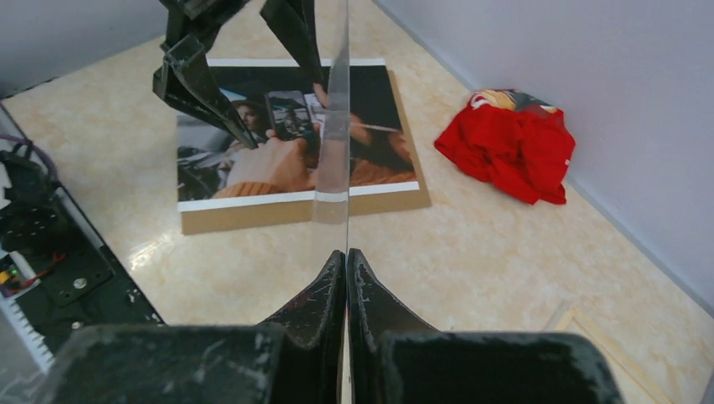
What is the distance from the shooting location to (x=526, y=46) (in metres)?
0.67

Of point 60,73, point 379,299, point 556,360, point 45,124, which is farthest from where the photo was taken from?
point 60,73

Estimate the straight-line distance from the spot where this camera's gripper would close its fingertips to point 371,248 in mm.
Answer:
444

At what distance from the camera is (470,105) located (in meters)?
0.70

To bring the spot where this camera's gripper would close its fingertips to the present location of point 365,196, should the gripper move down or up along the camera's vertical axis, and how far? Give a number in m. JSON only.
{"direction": "up", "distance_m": 0.034}

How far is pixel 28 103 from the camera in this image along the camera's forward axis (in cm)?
56.9

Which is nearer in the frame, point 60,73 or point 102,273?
point 102,273

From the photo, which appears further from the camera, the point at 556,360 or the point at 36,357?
the point at 36,357

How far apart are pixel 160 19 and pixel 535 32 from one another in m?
0.70

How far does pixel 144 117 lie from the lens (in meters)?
0.60

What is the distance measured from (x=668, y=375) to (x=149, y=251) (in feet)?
2.80

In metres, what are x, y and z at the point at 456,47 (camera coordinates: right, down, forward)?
(0.214, -0.338, 0.780)

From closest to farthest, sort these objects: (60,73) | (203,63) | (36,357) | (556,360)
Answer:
(556,360) → (203,63) → (36,357) → (60,73)

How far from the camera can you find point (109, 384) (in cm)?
3.0

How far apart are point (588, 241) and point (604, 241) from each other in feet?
0.12

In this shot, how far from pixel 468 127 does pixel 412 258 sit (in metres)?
0.26

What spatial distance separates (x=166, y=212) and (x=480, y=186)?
1.765 ft

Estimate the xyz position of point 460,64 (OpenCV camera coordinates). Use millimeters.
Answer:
(224, -305, 788)

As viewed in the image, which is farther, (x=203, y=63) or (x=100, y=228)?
(x=100, y=228)

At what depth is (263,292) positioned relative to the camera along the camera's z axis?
52.8 cm

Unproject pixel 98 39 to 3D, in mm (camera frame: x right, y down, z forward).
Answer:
(-466, -297, 649)

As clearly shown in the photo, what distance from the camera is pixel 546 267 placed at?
2.105 feet

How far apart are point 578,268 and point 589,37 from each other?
39.6 centimetres

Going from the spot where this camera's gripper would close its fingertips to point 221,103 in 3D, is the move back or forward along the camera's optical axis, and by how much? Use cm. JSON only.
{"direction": "forward", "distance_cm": 11.5}

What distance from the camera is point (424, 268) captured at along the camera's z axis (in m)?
0.59

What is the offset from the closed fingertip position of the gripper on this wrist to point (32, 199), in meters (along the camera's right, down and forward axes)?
(-0.346, -0.025, 0.238)

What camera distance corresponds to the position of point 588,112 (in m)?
0.66
